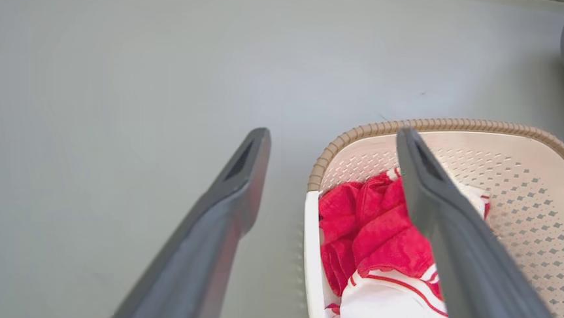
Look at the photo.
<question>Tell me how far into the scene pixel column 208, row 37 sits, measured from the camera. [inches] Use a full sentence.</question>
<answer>In this image, the depth of pixel column 208, row 37 is roughly 17.4 in.</answer>
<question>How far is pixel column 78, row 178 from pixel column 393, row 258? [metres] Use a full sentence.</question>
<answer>Going straight from pixel column 78, row 178 to pixel column 393, row 258 covers 0.334 m.</answer>
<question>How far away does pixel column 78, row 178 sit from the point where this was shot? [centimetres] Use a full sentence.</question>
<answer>The camera sees pixel column 78, row 178 at a depth of 36.1 cm.</answer>
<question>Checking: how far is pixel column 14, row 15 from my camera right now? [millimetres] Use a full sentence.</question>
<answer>From where the picture was taken, pixel column 14, row 15 is about 415 mm away.</answer>
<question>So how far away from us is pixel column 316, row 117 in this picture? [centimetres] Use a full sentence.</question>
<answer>Relative to the camera, pixel column 316, row 117 sits at a depth of 42.1 cm.</answer>
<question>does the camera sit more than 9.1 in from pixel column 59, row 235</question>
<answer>Yes.</answer>
